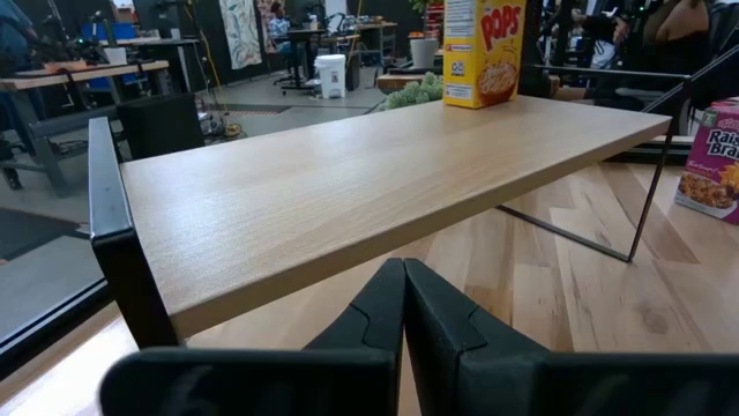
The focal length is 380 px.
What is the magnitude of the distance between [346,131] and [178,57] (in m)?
3.821

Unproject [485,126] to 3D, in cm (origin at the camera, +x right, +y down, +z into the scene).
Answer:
(9.6, -7.1, 31.6)

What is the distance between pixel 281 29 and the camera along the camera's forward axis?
5.214 meters

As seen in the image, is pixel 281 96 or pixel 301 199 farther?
pixel 281 96

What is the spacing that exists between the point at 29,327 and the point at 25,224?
2858mm

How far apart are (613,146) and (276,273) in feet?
0.851

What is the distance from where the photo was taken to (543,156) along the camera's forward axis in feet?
0.806

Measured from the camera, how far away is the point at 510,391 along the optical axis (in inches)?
1.71

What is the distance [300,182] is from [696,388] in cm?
20.4

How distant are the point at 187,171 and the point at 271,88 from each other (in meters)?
6.173

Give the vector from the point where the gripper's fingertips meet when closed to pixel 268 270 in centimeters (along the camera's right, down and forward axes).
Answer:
(-5.0, 0.4, 3.4)

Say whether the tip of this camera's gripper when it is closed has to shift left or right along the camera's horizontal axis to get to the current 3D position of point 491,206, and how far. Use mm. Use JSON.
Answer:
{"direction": "right", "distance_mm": 56}

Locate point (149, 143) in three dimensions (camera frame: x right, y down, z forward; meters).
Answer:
(-1.839, -0.556, 3.070)

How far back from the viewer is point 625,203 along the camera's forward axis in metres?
0.491

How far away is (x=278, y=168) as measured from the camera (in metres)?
0.247

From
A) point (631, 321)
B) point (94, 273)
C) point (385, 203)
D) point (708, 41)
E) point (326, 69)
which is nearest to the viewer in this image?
point (385, 203)

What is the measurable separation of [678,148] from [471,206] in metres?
0.637

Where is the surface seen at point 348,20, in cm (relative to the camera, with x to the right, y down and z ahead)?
(-32.0, -254.2, 496.1)

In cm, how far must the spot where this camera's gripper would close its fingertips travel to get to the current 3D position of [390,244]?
6.4

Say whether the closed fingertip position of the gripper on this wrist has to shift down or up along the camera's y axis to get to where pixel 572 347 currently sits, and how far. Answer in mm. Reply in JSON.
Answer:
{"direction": "down", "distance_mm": 86}

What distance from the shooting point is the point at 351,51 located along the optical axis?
5283 millimetres

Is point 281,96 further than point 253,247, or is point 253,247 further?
point 281,96

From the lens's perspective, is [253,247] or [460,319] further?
[253,247]

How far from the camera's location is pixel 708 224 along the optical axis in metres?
0.435

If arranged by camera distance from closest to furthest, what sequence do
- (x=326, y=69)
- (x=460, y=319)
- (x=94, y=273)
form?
(x=460, y=319), (x=94, y=273), (x=326, y=69)

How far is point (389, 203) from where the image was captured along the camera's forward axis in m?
0.193

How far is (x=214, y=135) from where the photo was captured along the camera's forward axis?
3.928 m
